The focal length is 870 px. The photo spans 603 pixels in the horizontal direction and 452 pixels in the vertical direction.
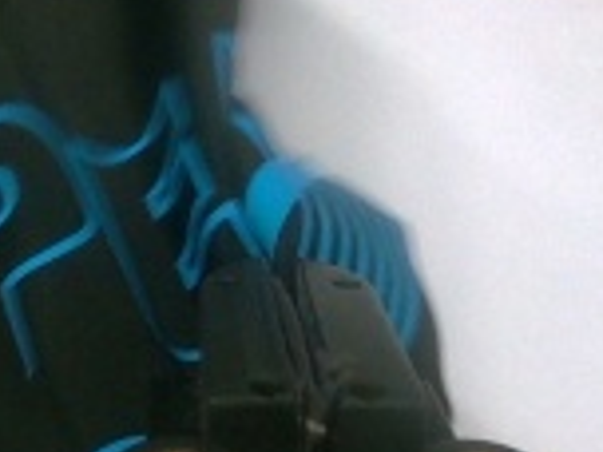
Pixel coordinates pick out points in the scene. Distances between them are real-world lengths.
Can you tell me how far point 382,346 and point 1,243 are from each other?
107 mm

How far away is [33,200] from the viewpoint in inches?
6.81

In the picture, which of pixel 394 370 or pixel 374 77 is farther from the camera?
pixel 374 77

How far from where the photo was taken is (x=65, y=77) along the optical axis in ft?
0.595

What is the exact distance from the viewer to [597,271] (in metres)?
0.238

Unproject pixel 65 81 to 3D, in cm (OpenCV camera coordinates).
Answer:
(-5.0, -3.1, 18.1)

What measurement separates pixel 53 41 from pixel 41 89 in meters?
0.011

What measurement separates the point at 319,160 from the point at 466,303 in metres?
0.055

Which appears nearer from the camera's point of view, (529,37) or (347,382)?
(347,382)

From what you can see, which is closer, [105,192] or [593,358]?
[105,192]

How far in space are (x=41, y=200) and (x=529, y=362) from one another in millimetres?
124

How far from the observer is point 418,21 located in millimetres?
279

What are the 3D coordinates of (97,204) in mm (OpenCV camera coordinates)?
(-42, -5, 175)

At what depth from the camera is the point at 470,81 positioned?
0.269m

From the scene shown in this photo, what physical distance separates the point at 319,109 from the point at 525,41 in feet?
0.248

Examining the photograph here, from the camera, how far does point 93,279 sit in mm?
170

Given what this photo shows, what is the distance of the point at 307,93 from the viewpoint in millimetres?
254

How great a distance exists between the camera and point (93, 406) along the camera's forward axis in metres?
0.163

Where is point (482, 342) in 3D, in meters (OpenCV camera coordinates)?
(0.044, 0.029, 0.218)

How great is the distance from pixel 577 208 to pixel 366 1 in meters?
0.091

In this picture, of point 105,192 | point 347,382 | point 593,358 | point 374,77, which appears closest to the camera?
point 347,382

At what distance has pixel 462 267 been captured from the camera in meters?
0.230

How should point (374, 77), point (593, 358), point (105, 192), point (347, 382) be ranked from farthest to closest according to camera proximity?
point (374, 77) → point (593, 358) → point (105, 192) → point (347, 382)
